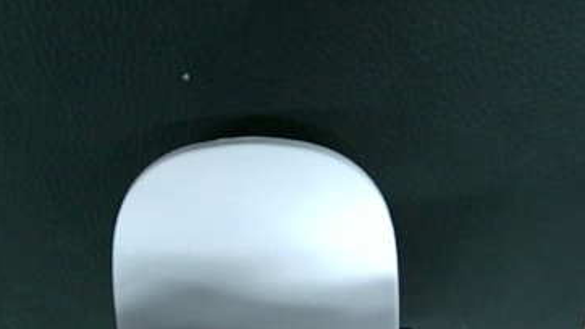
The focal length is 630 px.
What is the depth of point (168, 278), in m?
0.125
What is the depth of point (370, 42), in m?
0.125
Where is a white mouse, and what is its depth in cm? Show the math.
Pixel: (254, 302)
Endpoints: (117, 325), (398, 316)
Apparent size = √((398 - 117)² + (325 - 316)²) = 281 px
True size ≈ 5.8 cm
Distance from the camera = focal length · true size / apparent size = 630 · 5.8 / 281 = 13.0 cm
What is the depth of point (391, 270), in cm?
12.6
